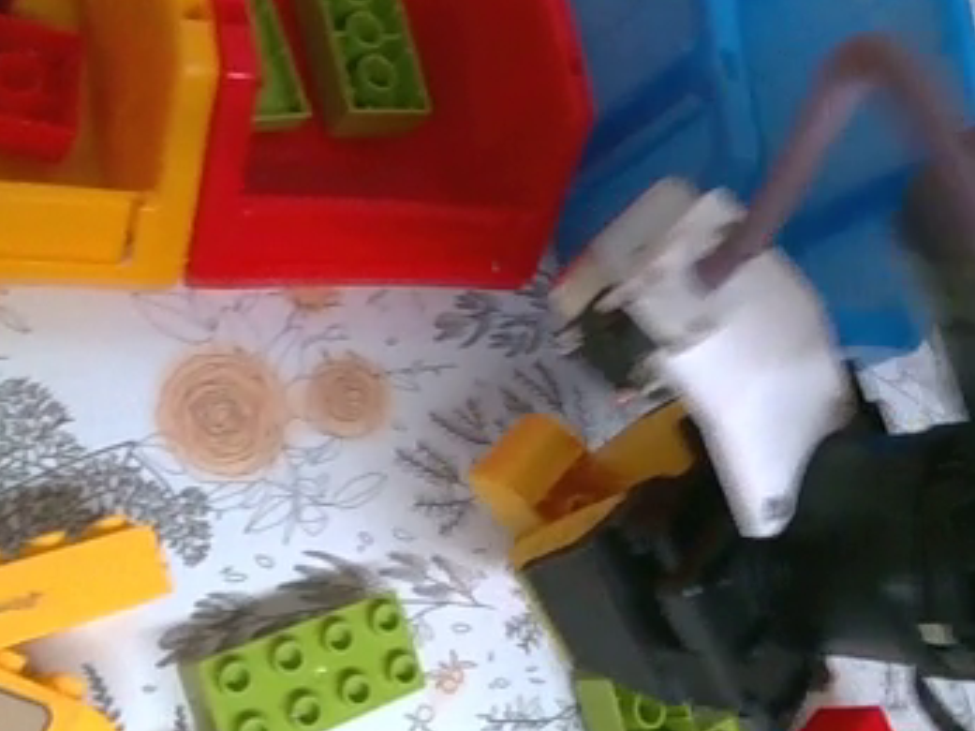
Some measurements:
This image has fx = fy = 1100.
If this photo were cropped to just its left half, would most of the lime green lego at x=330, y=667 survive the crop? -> yes
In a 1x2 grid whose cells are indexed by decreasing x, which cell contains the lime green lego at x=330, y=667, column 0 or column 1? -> column 1
